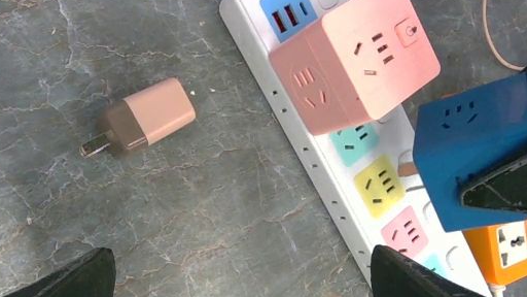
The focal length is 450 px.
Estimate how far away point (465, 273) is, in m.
0.337
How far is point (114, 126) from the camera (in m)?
0.225
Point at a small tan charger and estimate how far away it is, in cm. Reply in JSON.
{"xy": [156, 111], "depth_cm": 23.0}
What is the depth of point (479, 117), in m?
0.231
